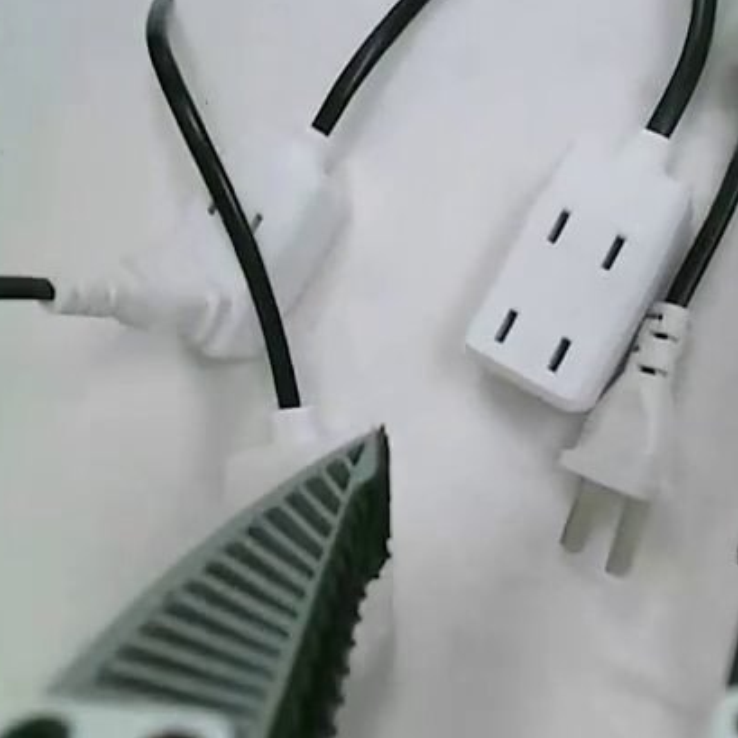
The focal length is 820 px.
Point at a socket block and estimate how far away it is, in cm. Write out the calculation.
Position in the image: (580, 280)
Edge pixels: (518, 384), (661, 137)
Apparent span = √((661 - 518)² + (384 - 137)²) = 285 px
Actual span ≈ 5.3 cm
Distance from the camera = focal length · actual span / apparent span = 820 · 5.3 / 285 = 15.2 cm
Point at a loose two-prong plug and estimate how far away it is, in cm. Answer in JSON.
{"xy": [618, 471], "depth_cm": 15.2}
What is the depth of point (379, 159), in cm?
18.4
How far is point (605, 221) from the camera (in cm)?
15.2
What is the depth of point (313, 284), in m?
0.183
